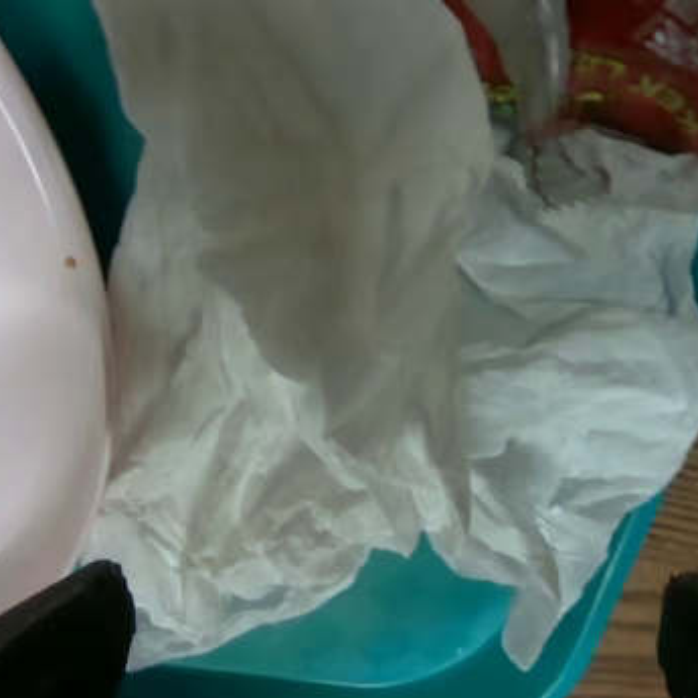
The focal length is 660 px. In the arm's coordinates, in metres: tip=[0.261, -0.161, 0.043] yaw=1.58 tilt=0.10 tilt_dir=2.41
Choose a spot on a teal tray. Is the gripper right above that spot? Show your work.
Teal tray: at (389, 660)
Spot straight below the gripper: (388, 546)
Offset right in the image ≈ 0.002 m
Offset up in the image ≈ -0.065 m
Image right, in the arm's axes = (cos(yaw), sin(yaw)) = (cos(1.58), sin(1.58)) = (-0.009, 1.000)
Image up, in the arm's axes = (-sin(yaw), cos(yaw)) = (-1.000, -0.009)
Move = offset right × image right + offset up × image up = 0.002 × (-0.009, 1.000) + (-0.065) × (-1.000, -0.009) = (0.065, 0.003) m
Goal = tip + move = (0.261, -0.161) + (0.065, 0.003) = (0.326, -0.158) m
Distance to move = √(0.065² + 0.003²) = 0.065 m
Lined up (within 0.02 m)? 0.065 ≥ 0.02, so no
